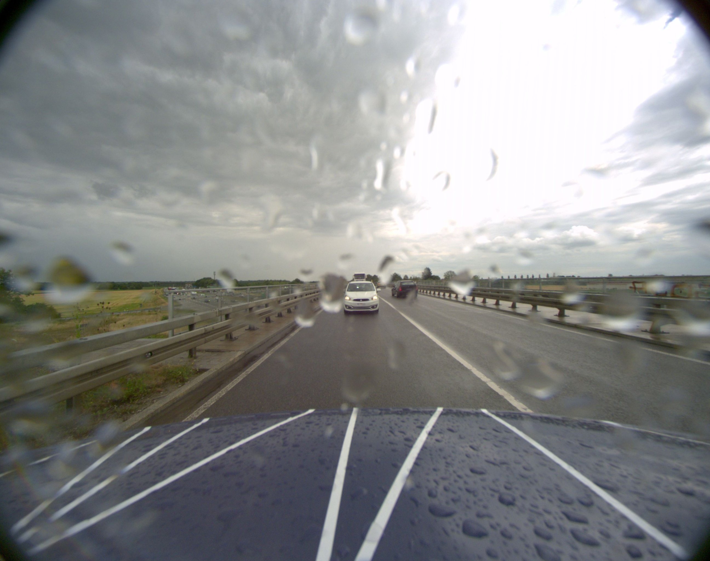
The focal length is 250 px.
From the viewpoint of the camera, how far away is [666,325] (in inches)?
211

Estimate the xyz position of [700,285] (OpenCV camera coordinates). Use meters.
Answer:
(10.22, 0.06, 7.42)

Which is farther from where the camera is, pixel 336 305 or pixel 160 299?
pixel 336 305

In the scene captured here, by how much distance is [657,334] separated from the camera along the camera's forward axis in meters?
5.79

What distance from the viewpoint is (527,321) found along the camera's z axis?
28.8 ft

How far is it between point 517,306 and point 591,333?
16.0ft

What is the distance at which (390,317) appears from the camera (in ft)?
35.1

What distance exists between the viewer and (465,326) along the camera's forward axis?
8361 millimetres

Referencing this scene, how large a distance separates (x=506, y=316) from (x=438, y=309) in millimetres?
3205

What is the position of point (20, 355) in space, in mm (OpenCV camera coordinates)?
(-47796, 10344, 35509)

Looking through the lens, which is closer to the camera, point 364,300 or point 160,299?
point 160,299

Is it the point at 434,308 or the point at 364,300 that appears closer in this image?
the point at 364,300

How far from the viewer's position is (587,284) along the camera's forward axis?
11055mm

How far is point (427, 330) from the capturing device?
25.6 feet

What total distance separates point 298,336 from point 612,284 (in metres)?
12.3

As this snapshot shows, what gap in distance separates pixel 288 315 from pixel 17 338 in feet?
213

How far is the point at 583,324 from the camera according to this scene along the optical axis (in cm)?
754

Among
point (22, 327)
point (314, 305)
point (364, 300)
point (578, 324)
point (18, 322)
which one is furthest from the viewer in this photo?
point (18, 322)

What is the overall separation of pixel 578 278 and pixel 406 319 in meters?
8.49

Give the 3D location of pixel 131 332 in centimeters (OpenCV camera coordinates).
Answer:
(-4303, 949, 4771)

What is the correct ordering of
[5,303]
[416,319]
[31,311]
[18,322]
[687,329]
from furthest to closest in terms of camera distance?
1. [31,311]
2. [5,303]
3. [18,322]
4. [416,319]
5. [687,329]

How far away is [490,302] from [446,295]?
5.66 meters

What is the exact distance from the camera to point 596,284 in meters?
10.7
